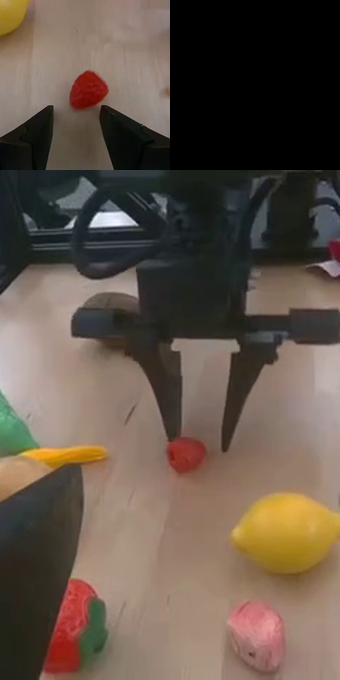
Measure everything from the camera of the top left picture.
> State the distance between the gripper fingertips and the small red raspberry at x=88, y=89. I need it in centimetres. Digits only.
2.1
